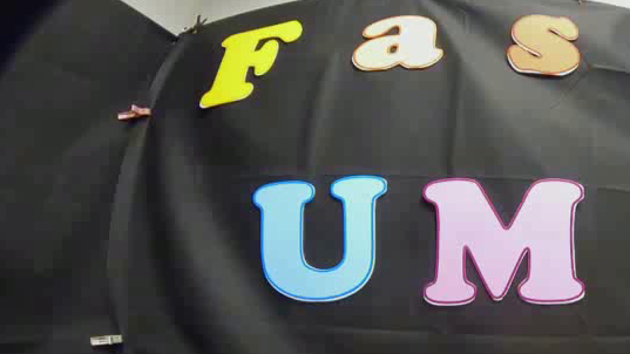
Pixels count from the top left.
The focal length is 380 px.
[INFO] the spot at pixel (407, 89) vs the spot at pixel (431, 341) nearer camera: The spot at pixel (431, 341)
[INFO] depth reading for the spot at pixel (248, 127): 41 inches
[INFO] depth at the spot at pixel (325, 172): 36 inches
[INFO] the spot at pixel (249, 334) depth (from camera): 33 inches
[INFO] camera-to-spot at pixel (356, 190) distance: 35 inches
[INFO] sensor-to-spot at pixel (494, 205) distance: 30 inches
